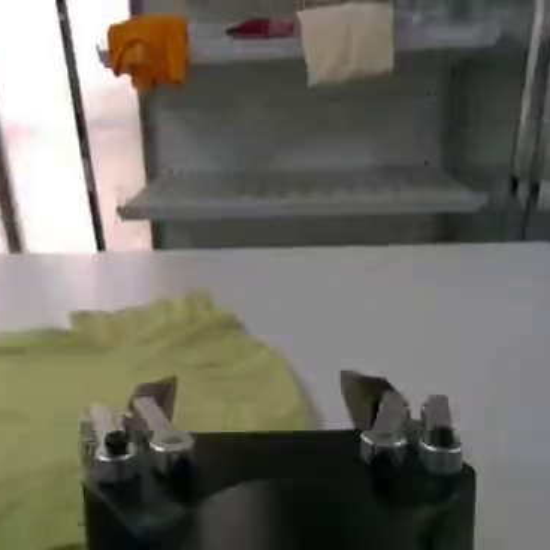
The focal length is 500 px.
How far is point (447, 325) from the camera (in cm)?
46.7
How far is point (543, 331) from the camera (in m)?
0.45
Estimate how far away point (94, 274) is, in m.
0.64
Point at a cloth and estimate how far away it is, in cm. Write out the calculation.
Location: (345, 29)
Edges: (301, 47), (392, 36)
Size in the image = sqrt((392 - 301)**2 + (47 - 36)**2) = 92 px
True size ~ 19.7 cm
Distance from the camera = focal length * true size / size in the image = 500 * 19.7 / 92 = 107.1 cm
